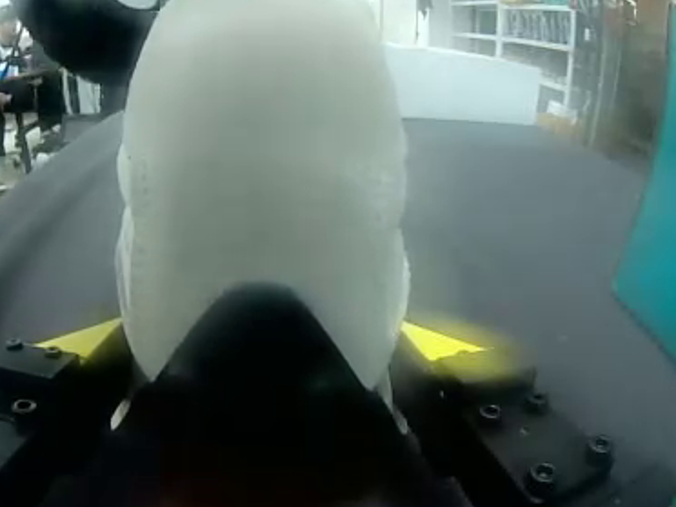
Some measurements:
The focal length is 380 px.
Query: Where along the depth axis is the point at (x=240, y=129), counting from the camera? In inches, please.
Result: 2.2 in
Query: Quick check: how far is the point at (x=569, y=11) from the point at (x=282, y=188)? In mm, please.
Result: 3767 mm
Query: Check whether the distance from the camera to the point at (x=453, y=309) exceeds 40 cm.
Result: No
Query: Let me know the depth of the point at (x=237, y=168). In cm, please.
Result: 5.8 cm
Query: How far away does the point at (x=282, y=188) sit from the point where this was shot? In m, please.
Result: 0.060 m
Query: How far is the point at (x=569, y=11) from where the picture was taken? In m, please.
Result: 2.435 m
